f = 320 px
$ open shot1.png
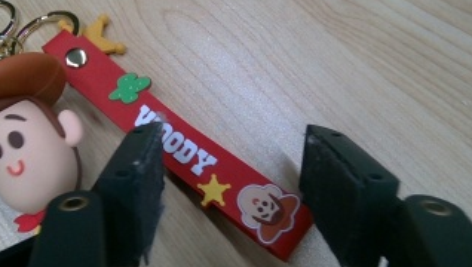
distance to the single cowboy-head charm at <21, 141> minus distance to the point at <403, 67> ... -5 cm
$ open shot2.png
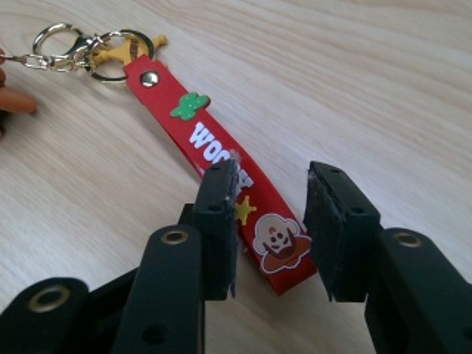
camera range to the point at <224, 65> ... 14 cm
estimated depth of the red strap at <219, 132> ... 11 cm
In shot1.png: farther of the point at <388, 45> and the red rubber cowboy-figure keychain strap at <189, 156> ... The point at <388, 45>
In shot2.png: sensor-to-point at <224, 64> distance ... 14 cm
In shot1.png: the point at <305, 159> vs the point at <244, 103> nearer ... The point at <305, 159>
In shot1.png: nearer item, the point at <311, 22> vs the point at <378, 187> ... The point at <378, 187>
